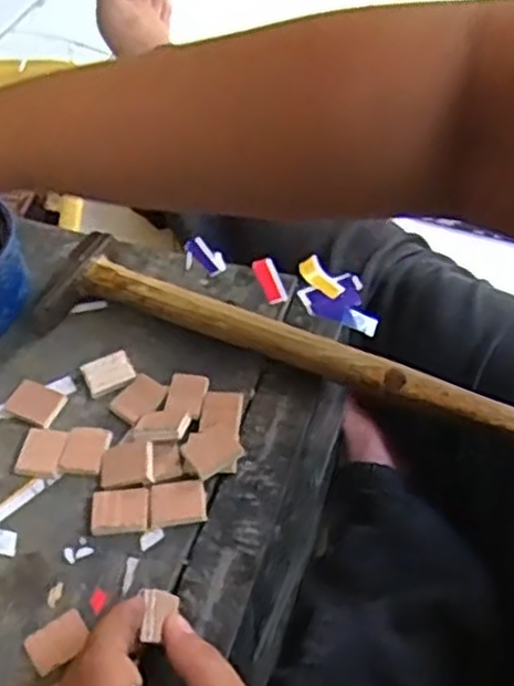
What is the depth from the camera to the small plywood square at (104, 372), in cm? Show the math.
Edge pixels: (84, 384), (132, 364)
Physical size parallel to the image plane ≈ 2.7 cm
Size in the image = √((132 - 84)² + (384 - 364)²) = 52 px
Focal length ≈ 800 px
Depth = focal length × physical size / size in the image = 800 × 2.7 / 52 = 41.5 cm
